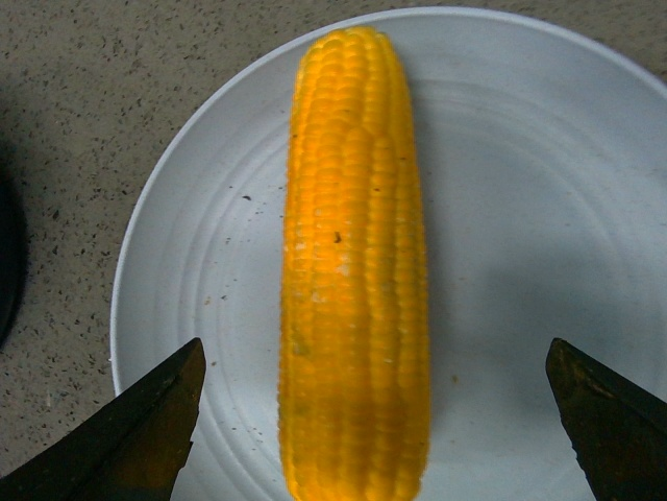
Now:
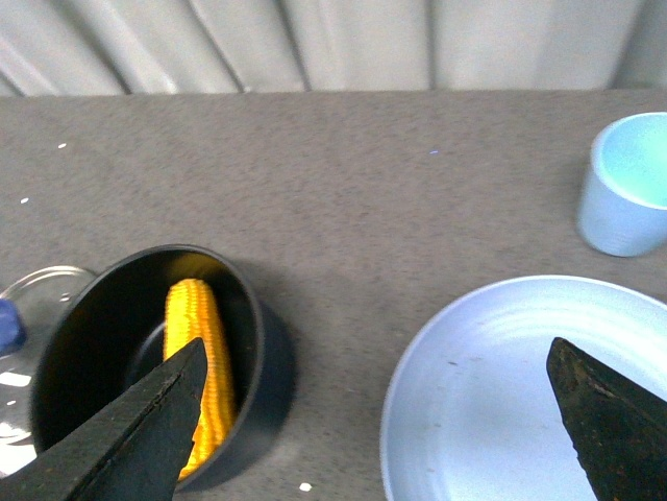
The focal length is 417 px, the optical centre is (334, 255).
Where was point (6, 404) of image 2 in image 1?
out of view
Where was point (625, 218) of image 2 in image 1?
out of view
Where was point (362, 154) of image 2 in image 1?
out of view
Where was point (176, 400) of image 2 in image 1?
on the gripper
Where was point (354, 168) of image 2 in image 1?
out of view
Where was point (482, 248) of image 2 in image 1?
out of view
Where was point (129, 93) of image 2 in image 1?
out of view
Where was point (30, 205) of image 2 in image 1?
out of view
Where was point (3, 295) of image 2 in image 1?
out of view
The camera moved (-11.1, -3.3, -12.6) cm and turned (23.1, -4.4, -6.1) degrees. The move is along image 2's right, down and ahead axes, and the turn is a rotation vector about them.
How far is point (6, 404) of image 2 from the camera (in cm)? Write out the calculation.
Match in image 1: out of view, so can't triangulate
Estimated depth ≈ 38.0 cm
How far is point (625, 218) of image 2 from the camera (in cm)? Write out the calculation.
Match in image 1: out of view, so can't triangulate
Estimated depth ≈ 26.6 cm
